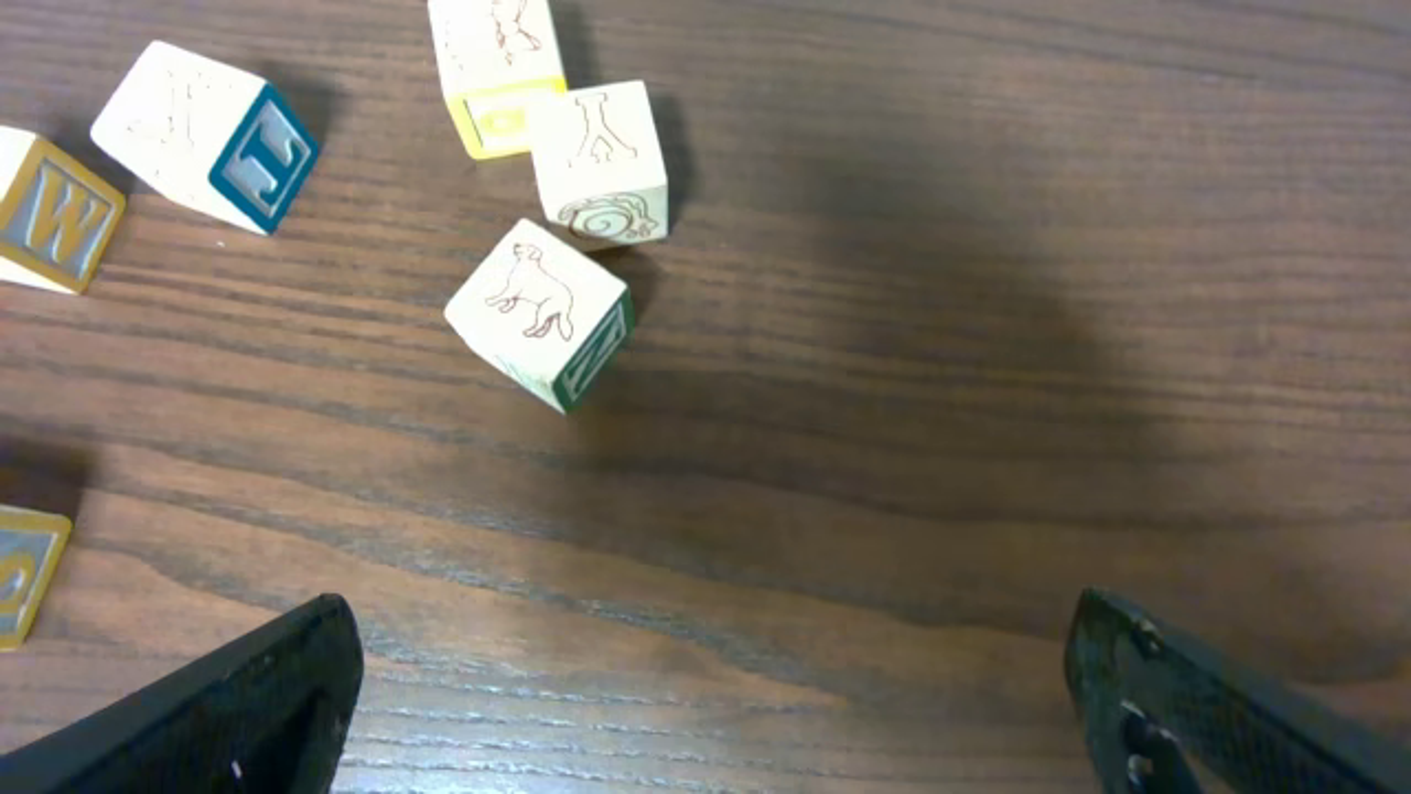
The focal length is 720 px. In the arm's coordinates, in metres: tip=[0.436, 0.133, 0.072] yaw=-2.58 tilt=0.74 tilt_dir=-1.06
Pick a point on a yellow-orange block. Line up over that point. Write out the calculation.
Yellow-orange block: pixel (60, 208)
Spot straight below the gripper: (683, 642)
Gap right in the picture: about -0.155 m
Gap up in the picture: about 0.100 m
Picture right, in the arm's axes = (cos(yaw), sin(yaw)) = (cos(-2.58), sin(-2.58)) = (-0.846, -0.533)
Picture up, in the arm's axes = (-sin(yaw), cos(yaw)) = (0.533, -0.846)
Move = gap right * picture right + gap up * picture up = -0.155 * (-0.846, -0.533) + 0.100 * (0.533, -0.846) = (0.184, -0.002) m
Goal = tip + move = (0.436, 0.133) + (0.184, -0.002) = (0.620, 0.131) m
Length of the move = sqrt(0.184^2 + (-0.002)^2) = 0.184 m
Lined up before the move (within 0.02 m)? 0.184 >= 0.02, so no
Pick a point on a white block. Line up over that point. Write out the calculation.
White block: pixel (600, 166)
Spot straight below the gripper: (683, 642)
Gap right in the picture: about -0.021 m
Gap up in the picture: about 0.107 m
Picture right, in the arm's axes = (cos(yaw), sin(yaw)) = (cos(-2.58), sin(-2.58)) = (-0.846, -0.533)
Picture up, in the arm's axes = (-sin(yaw), cos(yaw)) = (0.533, -0.846)
Move = gap right * picture right + gap up * picture up = -0.021 * (-0.846, -0.533) + 0.107 * (0.533, -0.846) = (0.075, -0.079) m
Goal = tip + move = (0.436, 0.133) + (0.075, -0.079) = (0.511, 0.054) m
Length of the move = sqrt(0.075^2 + (-0.079)^2) = 0.109 m
Lined up before the move (within 0.02 m)? 0.109 >= 0.02, so no
